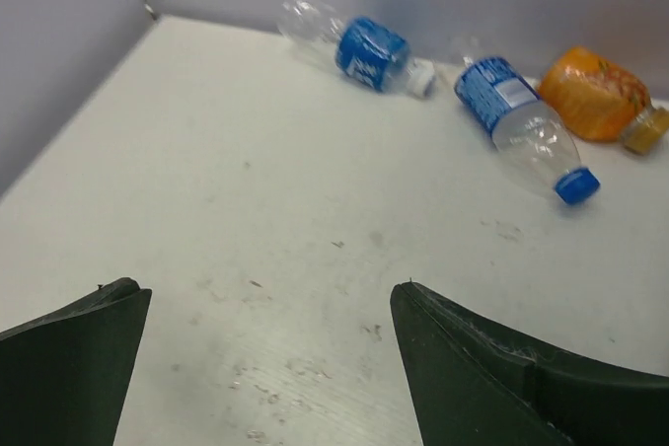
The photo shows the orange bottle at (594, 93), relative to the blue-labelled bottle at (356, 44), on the right.
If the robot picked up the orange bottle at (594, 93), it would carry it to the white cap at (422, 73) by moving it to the left in the frame.
